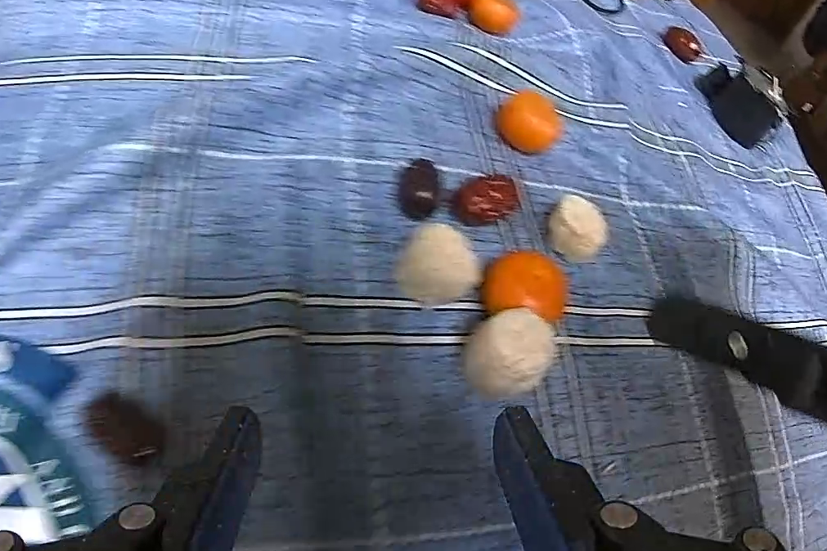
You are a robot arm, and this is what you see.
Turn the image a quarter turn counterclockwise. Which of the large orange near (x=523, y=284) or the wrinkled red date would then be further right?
the large orange
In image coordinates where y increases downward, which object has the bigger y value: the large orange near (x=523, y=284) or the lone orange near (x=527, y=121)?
the large orange
